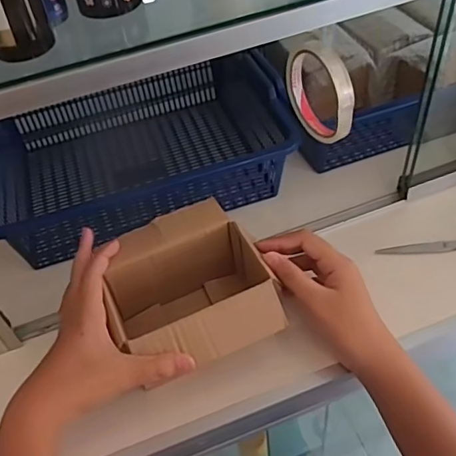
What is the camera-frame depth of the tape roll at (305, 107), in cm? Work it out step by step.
Edges: (305, 42), (338, 141)
Physical size parallel to the image plane ≈ 9.5 cm
Size in pixels = √((338 − 305)² + (141 − 42)²) = 104 px
Focal length ≈ 510 px
Distance = focal length × physical size / size in pixels = 510 × 9.5 / 104 = 46.6 cm
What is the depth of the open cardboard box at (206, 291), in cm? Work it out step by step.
Edges: (108, 331), (266, 263)
Physical size parallel to the image plane ≈ 15.7 cm
Size in pixels = √((266 − 108)² + (331 − 263)²) = 172 px
Distance = focal length × physical size / size in pixels = 510 × 15.7 / 172 = 46.6 cm
